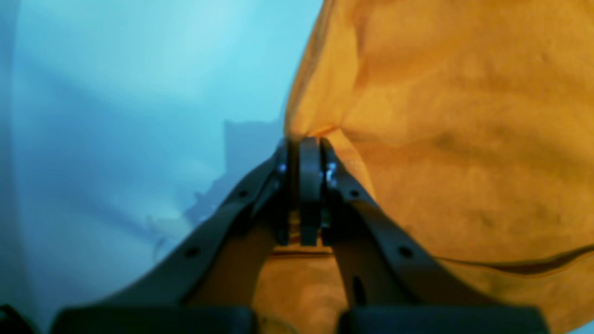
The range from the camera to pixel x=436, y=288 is 2.1 inches.
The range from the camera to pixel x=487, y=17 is 5.4 inches.
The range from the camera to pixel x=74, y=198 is 8.3 inches.
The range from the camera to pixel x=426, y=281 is 2.1 inches.
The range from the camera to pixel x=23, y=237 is 9.7 inches.
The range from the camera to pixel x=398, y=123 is 5.7 inches.
